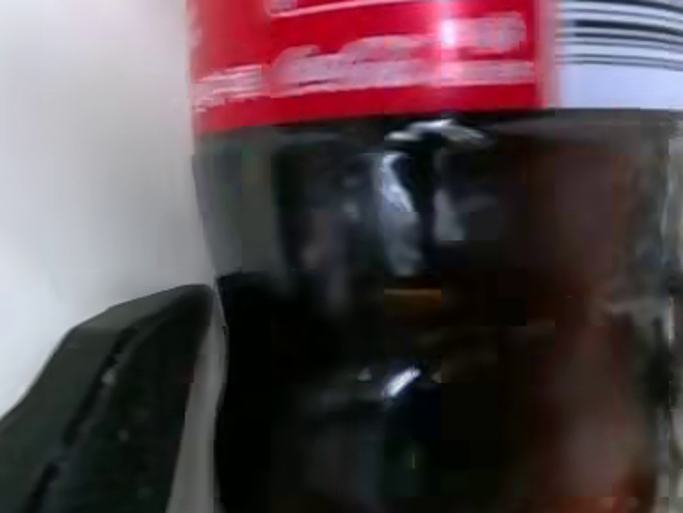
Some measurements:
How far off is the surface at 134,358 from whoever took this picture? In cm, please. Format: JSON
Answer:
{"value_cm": 7.3}
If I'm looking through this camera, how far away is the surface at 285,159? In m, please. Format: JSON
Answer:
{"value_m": 0.066}
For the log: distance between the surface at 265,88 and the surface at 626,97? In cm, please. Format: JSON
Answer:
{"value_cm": 3.4}
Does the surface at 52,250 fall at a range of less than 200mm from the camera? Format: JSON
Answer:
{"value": true}
